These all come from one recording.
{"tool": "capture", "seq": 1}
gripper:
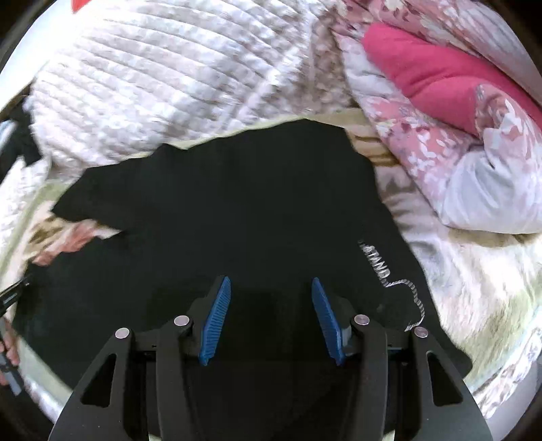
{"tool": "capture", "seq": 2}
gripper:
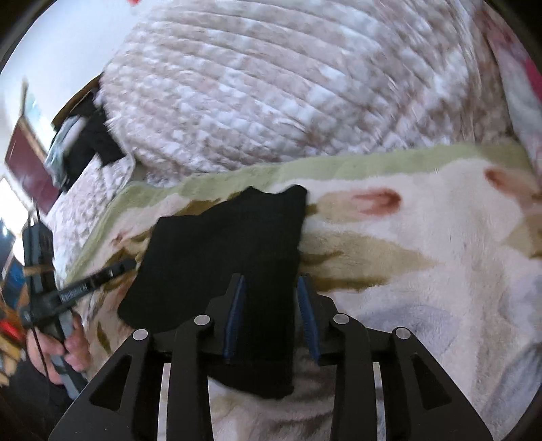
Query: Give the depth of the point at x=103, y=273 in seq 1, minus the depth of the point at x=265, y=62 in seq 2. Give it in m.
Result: -0.090 m
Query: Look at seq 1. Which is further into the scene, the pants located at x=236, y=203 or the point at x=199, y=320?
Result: the pants located at x=236, y=203
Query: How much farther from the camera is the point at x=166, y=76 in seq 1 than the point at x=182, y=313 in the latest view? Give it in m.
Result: 0.129 m
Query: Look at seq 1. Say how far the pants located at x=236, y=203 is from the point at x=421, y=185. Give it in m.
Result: ~0.212 m
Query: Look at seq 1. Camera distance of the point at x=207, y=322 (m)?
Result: ~0.077 m
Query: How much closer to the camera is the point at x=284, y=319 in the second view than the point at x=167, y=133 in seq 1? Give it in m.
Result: 0.236 m
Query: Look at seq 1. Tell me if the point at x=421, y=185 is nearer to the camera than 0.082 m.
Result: no
